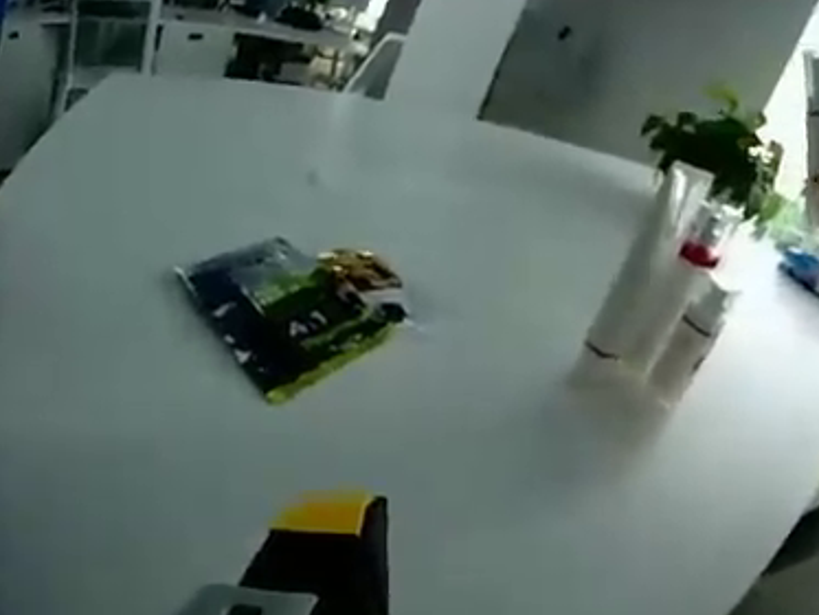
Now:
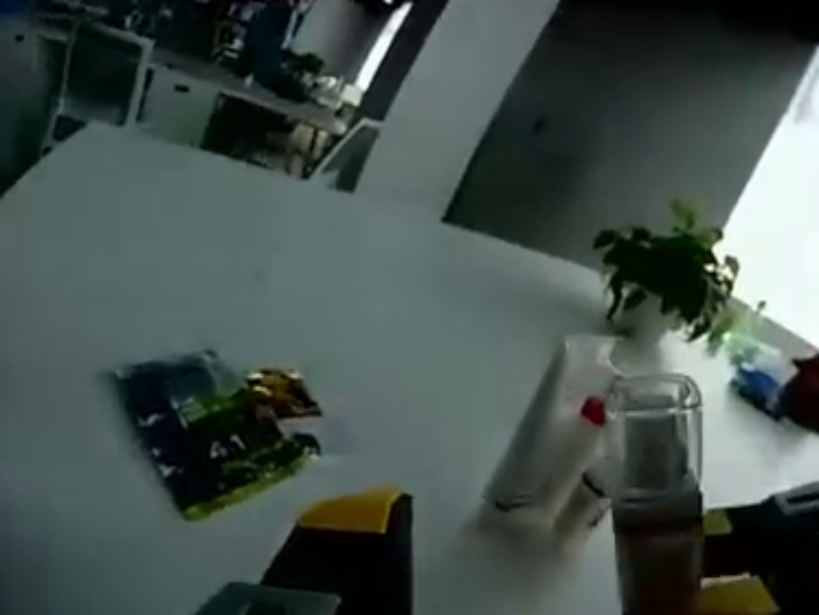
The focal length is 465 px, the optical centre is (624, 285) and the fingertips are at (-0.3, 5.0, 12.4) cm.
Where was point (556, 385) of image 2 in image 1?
[658, 227]
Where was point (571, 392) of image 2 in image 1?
[674, 232]
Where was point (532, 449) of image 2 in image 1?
[635, 291]
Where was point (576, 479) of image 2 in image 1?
[672, 327]
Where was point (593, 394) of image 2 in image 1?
[691, 238]
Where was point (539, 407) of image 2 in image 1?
[640, 250]
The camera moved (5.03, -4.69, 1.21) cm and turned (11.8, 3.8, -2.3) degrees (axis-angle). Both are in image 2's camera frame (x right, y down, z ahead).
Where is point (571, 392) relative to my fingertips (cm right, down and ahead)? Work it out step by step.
Match in image 1: (674, 232)
Lens distortion: small
Corrected for the turn = (674, 232) rotated by (-11.8, -3.8, 2.3) degrees = (643, 330)
Parallax in x = 643 - 571 = 72 px
Pixels from centre = 643 - 624 = 19 px
Depth = (focal length × move right - pixels from centre × move ahead) / parallax = (465 × 5.03 - 19 × 1.21) / 72 = (2338.95 - 22.99) / 72 = 2315.96 / 72 = 32.2 cm
Right of the camera = (x - centre x) × depth / focal length = (571 - 624) × 32.2 / 465 = -3.7 cm
Down from the camera = (y - centre y) × depth / focal length = (392 - 285) × 32.2 / 465 = 7.4 cm
Offset = (right, down, depth) - fingertips = (-3.7, 7.4, 32.2) - (-0.3, 5.0, 12.4) = (-3.4, 2.4, 19.8) cm
Would the fingertips close on that exact spot? no
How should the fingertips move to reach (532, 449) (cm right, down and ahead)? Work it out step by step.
Match in image 1: (635, 291)
Lens distortion: too large to triangulate
Depth ≈ 31.4 cm
Right of the camera ≈ -6.6 cm
Down from the camera ≈ 11.7 cm
Offset = (right, down, depth) - fingertips = (-6.6, 11.7, 31.4) - (-0.3, 5.0, 12.4) = (-6.3, 6.7, 19.0) cm
Would the fingertips close on that exact spot? no
